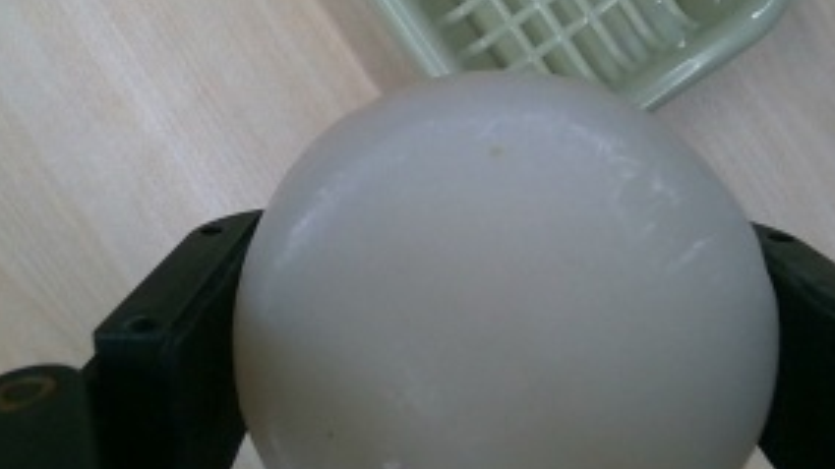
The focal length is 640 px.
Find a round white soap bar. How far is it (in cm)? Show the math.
Pixel: (506, 320)
Opposite edges: (237, 315), (774, 315)
Span in pixels = 774 − 237 = 537 px
True span ≈ 6.5 cm
Depth = focal length × true span ÷ span in pixels = 640 × 6.5 ÷ 537 = 7.7 cm
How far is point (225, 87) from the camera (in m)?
0.182
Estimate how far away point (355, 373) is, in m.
0.073
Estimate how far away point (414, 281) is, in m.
0.071
